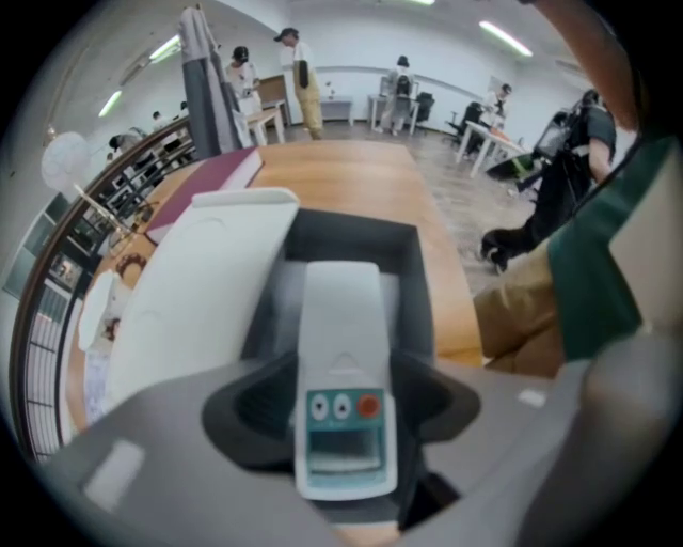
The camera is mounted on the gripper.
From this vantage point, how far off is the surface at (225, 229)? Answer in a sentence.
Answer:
The camera sees the surface at (225, 229) at a depth of 5.1 in.
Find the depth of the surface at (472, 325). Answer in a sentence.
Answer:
The surface at (472, 325) is at a depth of 6.3 in.
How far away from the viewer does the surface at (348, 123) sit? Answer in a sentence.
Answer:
The estimated depth of the surface at (348, 123) from the camera is 103.4 in.
